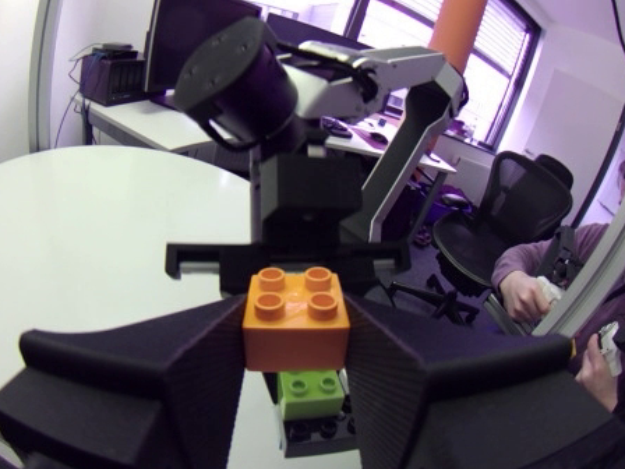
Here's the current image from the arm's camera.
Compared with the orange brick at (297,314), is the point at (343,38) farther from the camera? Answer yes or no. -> Yes
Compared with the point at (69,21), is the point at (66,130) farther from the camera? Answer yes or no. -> Yes
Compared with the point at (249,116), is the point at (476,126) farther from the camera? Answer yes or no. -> Yes
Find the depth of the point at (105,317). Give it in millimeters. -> 370
